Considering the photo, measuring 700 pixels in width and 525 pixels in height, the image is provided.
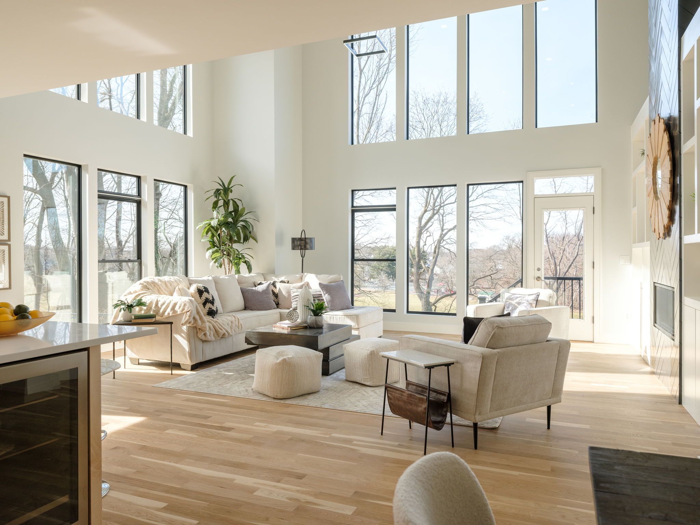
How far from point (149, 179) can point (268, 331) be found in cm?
334

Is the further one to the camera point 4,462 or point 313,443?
point 313,443

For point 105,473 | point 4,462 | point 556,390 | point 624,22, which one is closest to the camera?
point 4,462

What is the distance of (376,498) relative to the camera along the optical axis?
8.00 ft

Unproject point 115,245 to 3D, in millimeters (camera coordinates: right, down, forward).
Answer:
(-3069, -221, 6488)

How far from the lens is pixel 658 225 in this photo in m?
4.57

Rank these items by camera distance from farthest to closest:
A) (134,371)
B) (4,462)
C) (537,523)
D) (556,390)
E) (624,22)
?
1. (624,22)
2. (134,371)
3. (556,390)
4. (537,523)
5. (4,462)

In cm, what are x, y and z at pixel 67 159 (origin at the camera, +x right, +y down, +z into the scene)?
(-324, -118, 568)

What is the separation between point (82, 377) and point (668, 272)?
4.58 metres

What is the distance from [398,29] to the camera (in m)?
8.08

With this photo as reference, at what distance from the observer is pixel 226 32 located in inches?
103

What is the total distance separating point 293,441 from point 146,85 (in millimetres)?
5702

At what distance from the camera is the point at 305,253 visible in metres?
8.52

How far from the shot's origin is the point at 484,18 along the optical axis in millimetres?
7535

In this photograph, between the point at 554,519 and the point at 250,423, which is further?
the point at 250,423

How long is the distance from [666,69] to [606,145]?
2479mm

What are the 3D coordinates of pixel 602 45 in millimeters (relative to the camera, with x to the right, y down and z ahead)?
(3460, -2972, 6809)

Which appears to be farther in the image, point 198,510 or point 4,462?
point 198,510

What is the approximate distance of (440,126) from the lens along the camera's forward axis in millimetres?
7742

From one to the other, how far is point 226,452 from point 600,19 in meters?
7.24

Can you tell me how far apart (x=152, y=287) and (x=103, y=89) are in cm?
269

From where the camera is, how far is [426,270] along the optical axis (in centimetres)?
788

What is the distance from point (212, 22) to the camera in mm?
2492
